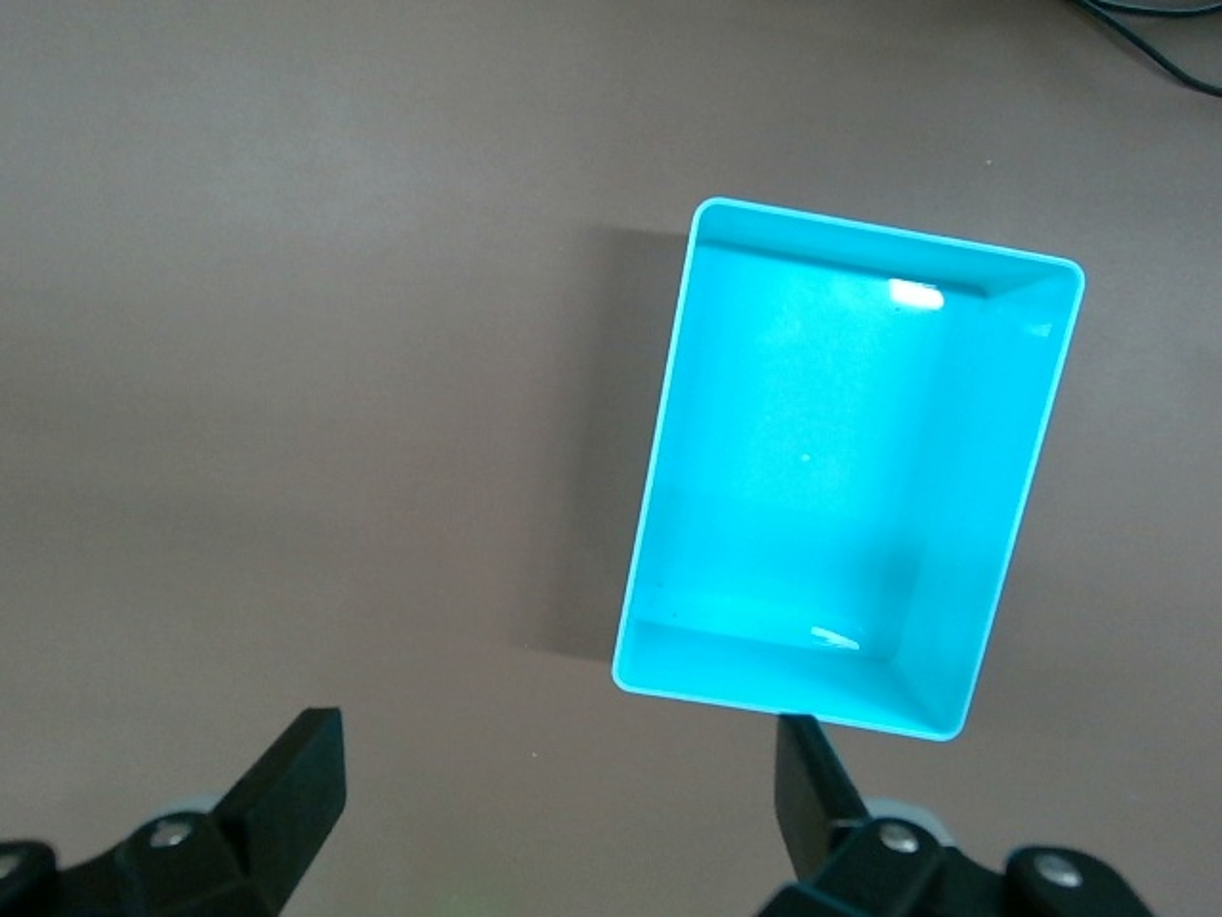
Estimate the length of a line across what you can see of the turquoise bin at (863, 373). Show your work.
Physical size ~ 25.3 cm
Edge pixels: (655, 440), (1021, 506)
Size in the image = sqrt((1021 - 655)**2 + (506 - 440)**2) = 372 px
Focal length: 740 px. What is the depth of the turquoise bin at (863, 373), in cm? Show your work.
Distance from the camera = focal length * physical size / size in the image = 740 * 25.3 / 372 = 50.3 cm
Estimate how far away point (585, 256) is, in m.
0.54
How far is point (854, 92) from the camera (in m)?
0.52
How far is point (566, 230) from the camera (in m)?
0.54
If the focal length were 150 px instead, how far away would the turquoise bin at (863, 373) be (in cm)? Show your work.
Distance from the camera = focal length * physical size / size in the image = 150 * 25.3 / 372 = 10.2 cm
